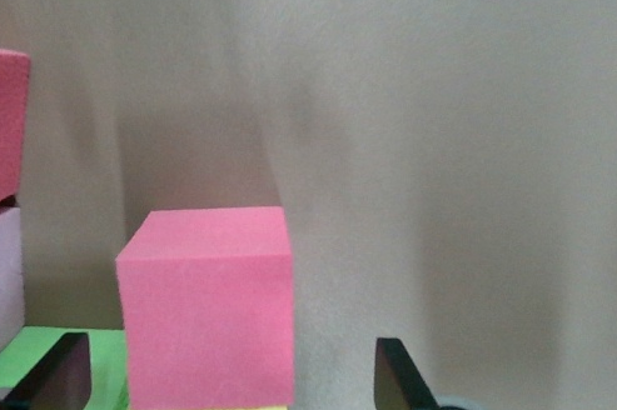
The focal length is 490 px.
How far would the fingers have to move in a straight line to touch the red block seen at (x=209, y=304) (millimetres)? Leave out the unit. 21
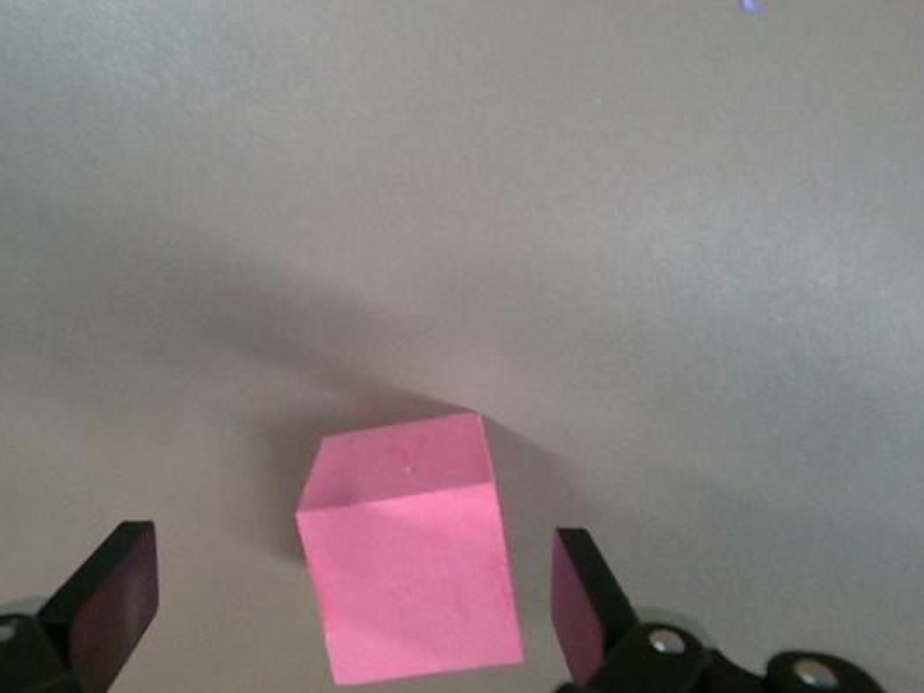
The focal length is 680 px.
How far would the fingers have to move in a straight line to touch the red block (millimetres)? Leave out the unit. 37
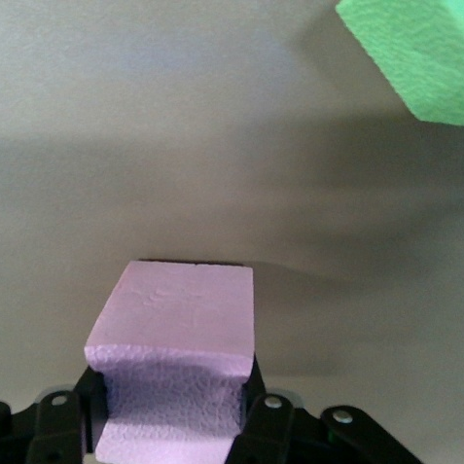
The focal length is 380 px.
How far would the fingers have to move in a straight line to touch the pink block seen at (x=178, y=340) (millimetres)? Leave out the unit. 46
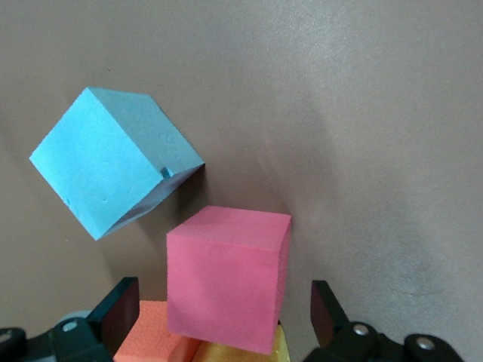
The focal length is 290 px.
How far would the fingers have to move in a straight line to touch the red block (millimetres)? Leave out the unit. 21
